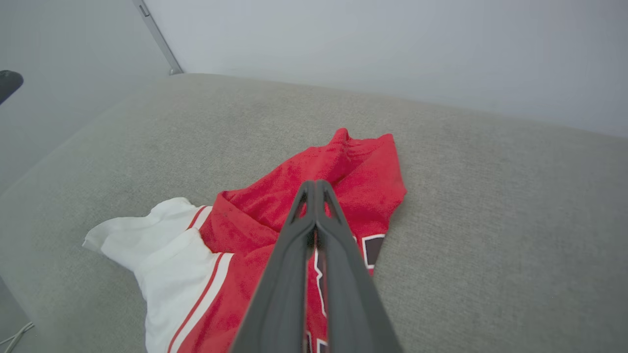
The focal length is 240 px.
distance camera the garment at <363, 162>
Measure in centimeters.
26.6 cm.

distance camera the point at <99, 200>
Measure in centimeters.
32.6 cm.

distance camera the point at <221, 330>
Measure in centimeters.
17.1 cm.

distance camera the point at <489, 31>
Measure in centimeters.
41.7 cm.

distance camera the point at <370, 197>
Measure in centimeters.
22.1 cm.

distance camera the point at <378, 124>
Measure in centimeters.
34.8 cm.

